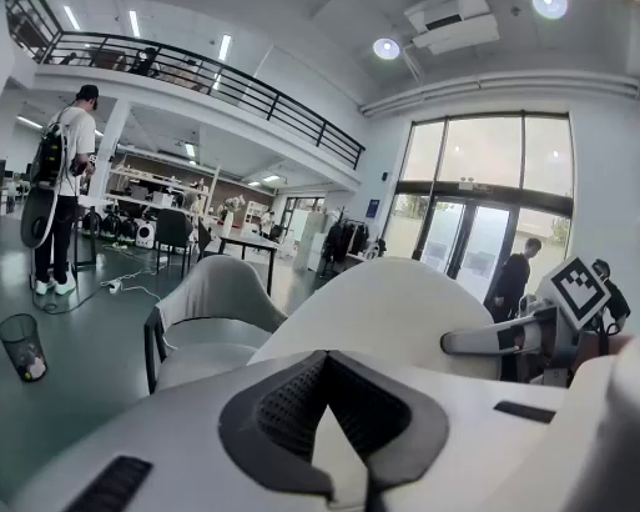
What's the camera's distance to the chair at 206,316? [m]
0.706m.
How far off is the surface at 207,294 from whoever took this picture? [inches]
28.0in.
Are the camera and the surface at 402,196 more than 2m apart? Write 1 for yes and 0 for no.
1
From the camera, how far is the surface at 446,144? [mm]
3296mm.
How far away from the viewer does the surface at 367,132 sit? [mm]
4754mm.
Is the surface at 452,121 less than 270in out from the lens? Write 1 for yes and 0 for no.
1
